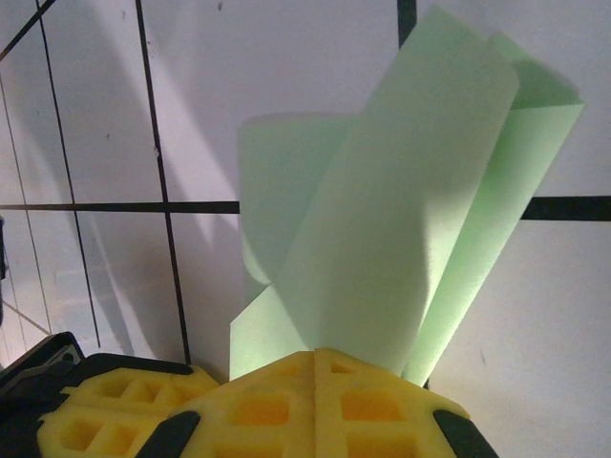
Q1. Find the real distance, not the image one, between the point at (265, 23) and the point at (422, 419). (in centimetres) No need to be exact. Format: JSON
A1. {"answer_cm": 10}

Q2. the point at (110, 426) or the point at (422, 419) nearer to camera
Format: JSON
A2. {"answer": "point at (422, 419)"}

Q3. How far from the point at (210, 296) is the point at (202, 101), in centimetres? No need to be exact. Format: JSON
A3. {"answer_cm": 7}

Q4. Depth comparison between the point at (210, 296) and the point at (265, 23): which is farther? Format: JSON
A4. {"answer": "point at (210, 296)"}

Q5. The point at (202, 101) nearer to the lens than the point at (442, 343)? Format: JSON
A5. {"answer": false}

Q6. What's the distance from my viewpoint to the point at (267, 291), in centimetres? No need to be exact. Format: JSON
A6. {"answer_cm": 11}

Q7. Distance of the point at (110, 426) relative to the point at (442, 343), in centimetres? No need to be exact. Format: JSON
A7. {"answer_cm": 10}

